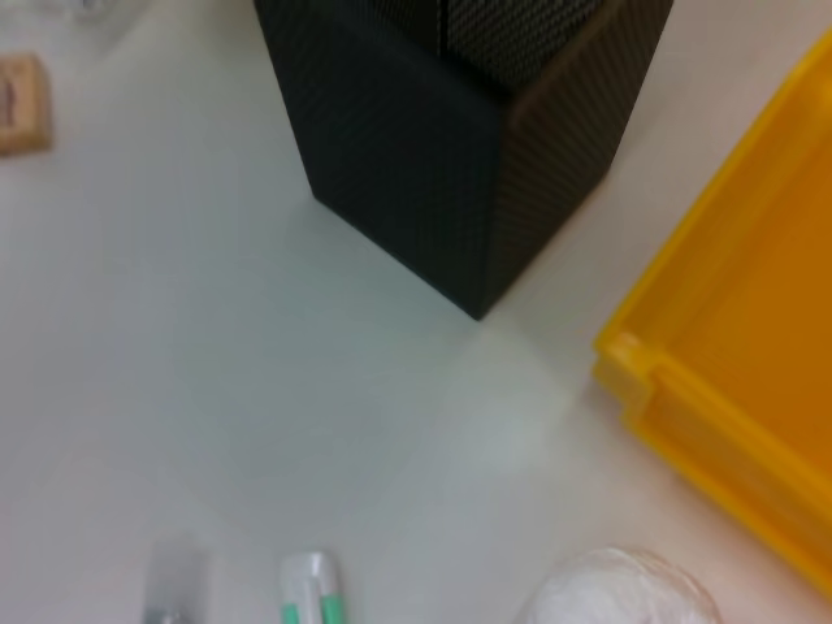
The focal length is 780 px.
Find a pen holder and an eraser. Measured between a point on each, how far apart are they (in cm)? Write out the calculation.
Pen holder: at (456, 142), depth ≈ 16.1 cm
Eraser: at (22, 104), depth ≈ 26.2 cm
Difference across the image ≈ 14.3 cm
Depth difference = 26.2 − 16.1 = 10.1 cm
Distance = √(difference across the image² + depth difference²) = √(14.3² + 10.1²) = 17.5 cm
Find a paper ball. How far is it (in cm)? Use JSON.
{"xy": [624, 592], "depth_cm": 21.3}
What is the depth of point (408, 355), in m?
0.243
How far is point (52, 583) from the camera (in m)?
0.221
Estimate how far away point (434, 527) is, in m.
0.225
